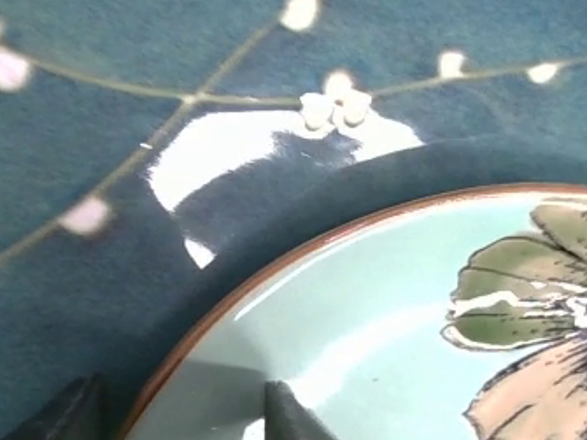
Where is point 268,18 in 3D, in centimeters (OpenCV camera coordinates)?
(-0.5, -4.1, 14.3)

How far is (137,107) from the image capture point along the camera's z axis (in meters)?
0.138

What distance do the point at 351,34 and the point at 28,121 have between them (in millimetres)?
69

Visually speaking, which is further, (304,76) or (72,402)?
(304,76)

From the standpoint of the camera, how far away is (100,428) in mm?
131

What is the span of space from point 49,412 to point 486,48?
12.4 centimetres

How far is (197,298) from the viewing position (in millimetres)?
145

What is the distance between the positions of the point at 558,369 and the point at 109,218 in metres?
0.109

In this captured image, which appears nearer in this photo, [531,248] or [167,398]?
[167,398]

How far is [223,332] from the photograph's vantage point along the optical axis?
0.444 feet

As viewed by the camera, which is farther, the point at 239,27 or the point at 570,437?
the point at 570,437

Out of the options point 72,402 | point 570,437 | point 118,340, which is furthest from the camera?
point 570,437

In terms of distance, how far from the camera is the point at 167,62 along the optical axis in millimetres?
139

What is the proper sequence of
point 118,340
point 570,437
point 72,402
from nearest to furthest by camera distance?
point 72,402 < point 118,340 < point 570,437

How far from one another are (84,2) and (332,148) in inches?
2.29

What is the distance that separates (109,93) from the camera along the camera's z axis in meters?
0.136

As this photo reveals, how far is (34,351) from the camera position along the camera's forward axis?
0.135 m

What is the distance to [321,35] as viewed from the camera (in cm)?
14.7

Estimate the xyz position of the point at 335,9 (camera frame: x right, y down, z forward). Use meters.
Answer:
(0.009, -0.044, 0.151)

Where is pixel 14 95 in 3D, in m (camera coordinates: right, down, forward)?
(-0.054, -0.024, 0.129)

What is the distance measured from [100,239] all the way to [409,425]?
0.081 m

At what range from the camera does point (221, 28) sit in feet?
0.463
